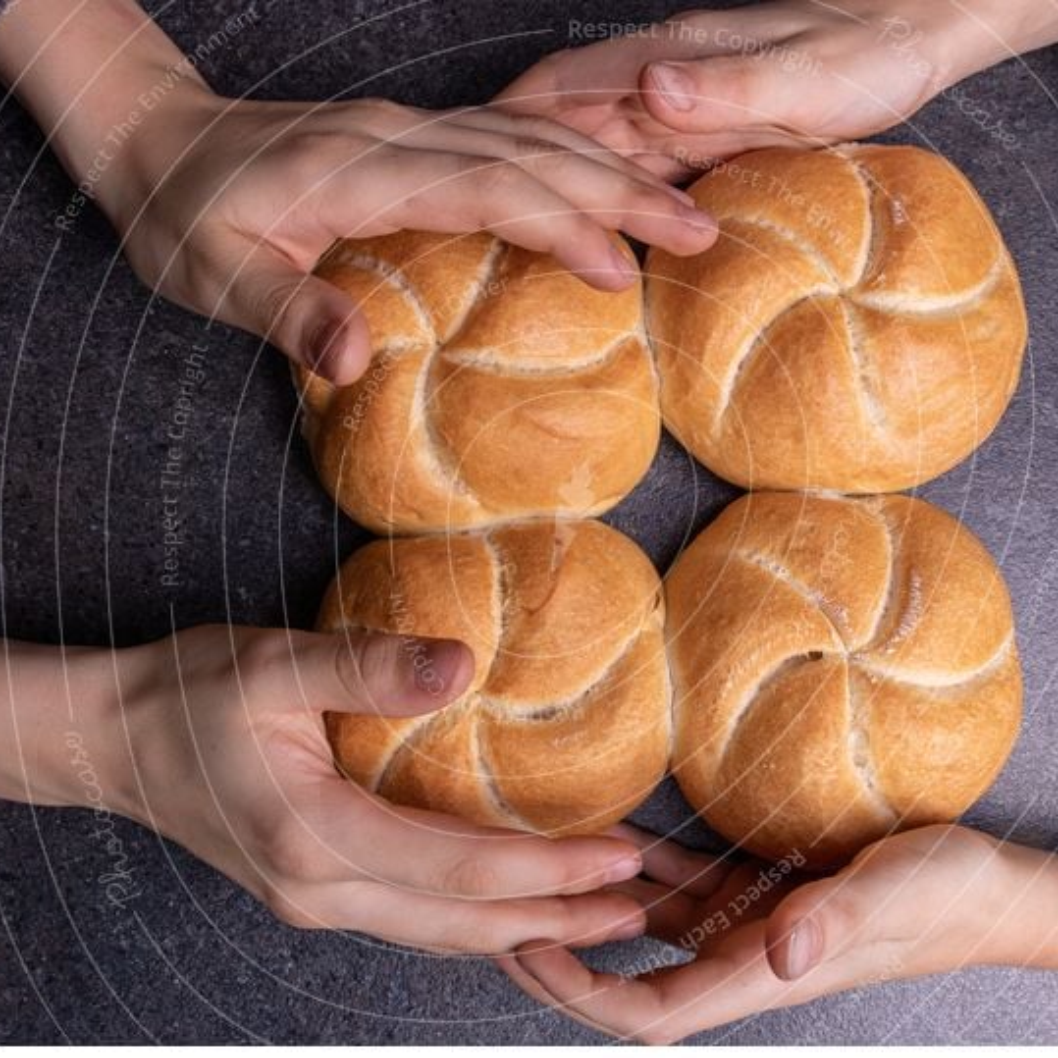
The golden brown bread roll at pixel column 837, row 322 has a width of 10 cm.
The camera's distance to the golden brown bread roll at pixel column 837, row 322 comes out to 40 cm.
